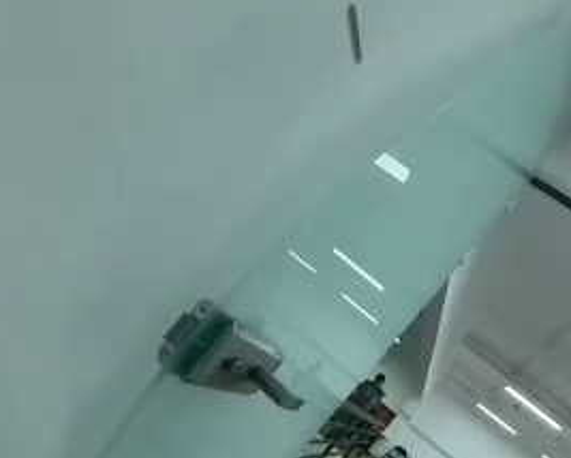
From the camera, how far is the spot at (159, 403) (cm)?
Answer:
31
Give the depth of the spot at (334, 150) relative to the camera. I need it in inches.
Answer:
22
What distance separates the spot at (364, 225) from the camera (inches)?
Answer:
17
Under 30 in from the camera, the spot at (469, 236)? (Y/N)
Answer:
N
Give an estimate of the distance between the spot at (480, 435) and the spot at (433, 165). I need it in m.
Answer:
5.15
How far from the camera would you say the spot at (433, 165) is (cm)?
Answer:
49
